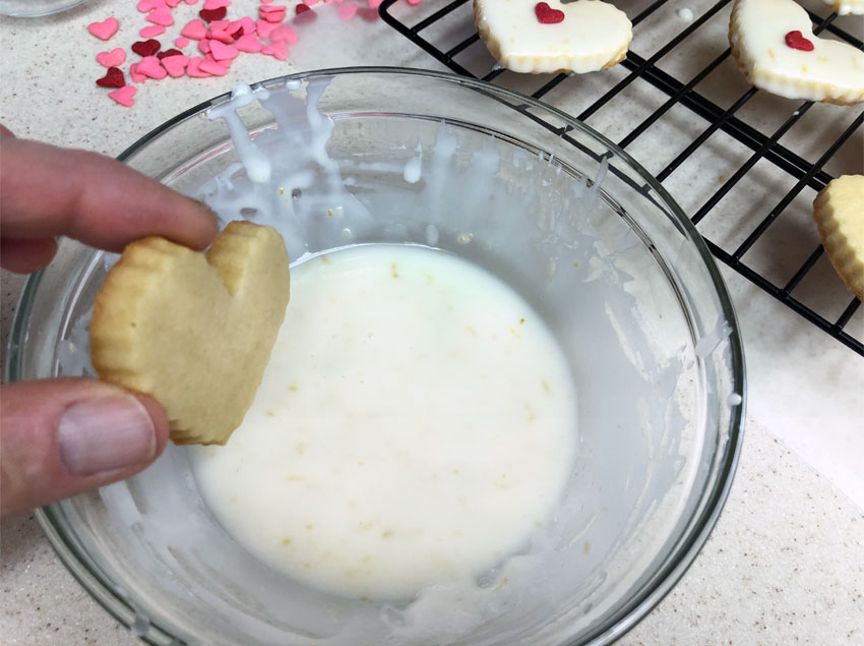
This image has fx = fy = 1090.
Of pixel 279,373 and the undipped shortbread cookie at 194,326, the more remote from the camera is pixel 279,373.
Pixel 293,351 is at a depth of 25.6 centimetres.
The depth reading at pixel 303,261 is 27.7 centimetres.
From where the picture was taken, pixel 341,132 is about 26.2 centimetres away.
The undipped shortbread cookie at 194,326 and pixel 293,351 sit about 5.7 centimetres from each other.
